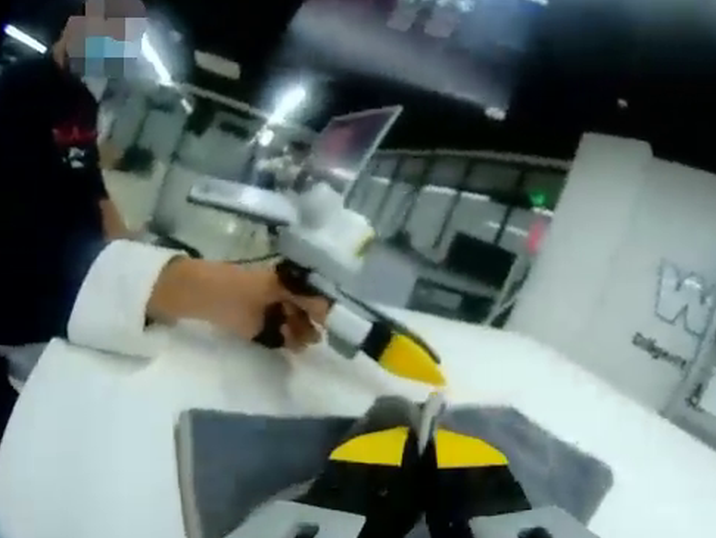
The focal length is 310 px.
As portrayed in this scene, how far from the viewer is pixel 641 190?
175.3 centimetres

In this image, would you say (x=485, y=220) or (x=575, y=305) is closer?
(x=575, y=305)

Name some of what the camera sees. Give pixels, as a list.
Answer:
- white sleeve [112,305]

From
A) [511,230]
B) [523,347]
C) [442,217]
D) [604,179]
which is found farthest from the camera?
[442,217]

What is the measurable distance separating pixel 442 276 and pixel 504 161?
8.189ft

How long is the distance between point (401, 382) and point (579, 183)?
2.759 m

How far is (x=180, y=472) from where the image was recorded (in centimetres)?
13.4

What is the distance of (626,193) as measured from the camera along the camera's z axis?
1797 mm

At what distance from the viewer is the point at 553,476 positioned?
0.186 meters

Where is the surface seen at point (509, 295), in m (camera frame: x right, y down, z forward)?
(1.330, 0.229, 2.537)

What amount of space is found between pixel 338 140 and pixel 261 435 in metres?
0.607

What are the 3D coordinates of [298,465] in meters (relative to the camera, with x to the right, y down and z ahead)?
(-0.044, 0.126, 0.173)

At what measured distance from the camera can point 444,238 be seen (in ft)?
14.355

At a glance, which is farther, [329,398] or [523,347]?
[523,347]

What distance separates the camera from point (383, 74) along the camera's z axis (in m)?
0.540

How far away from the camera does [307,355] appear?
0.353m

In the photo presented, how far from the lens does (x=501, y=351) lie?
26.07 inches

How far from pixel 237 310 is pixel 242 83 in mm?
4379
